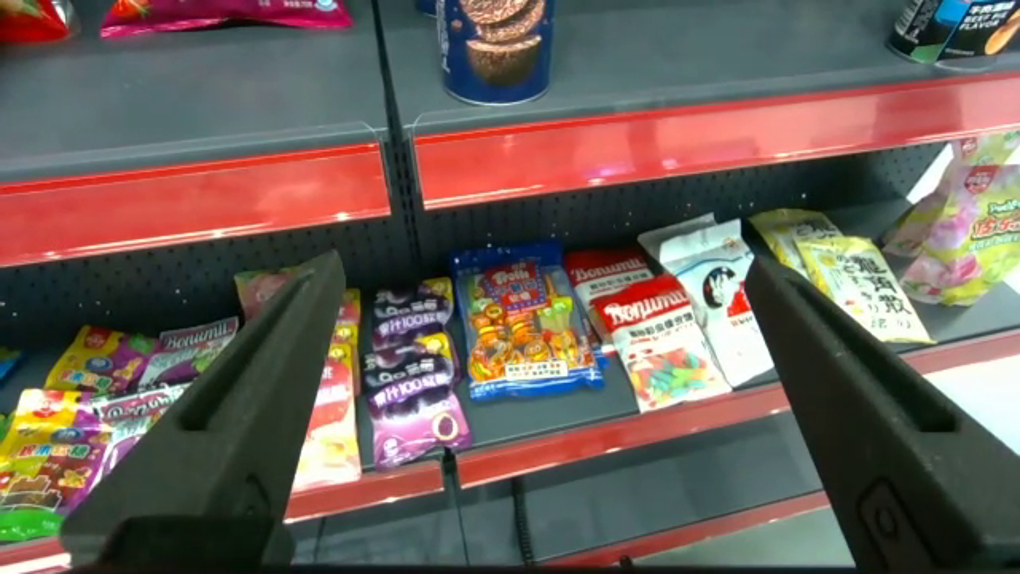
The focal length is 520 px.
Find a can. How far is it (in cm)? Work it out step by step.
Position in the image: (494, 31)
Endpoints: (440, 52), (550, 52)
Span in pixels = 550 − 440 = 110 px
True span ≈ 6.2 cm
Depth = focal length × true span / span in pixels = 520 × 6.2 / 110 = 29.3 cm
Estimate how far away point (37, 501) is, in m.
0.626
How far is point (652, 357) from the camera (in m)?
0.669
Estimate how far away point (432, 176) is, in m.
0.286
